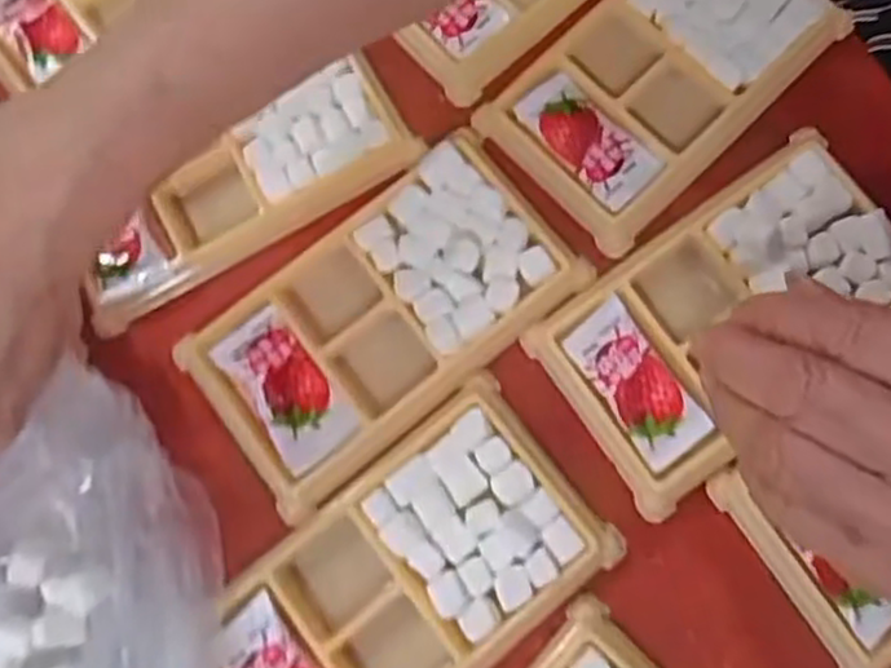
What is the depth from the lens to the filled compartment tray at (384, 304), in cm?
33.3
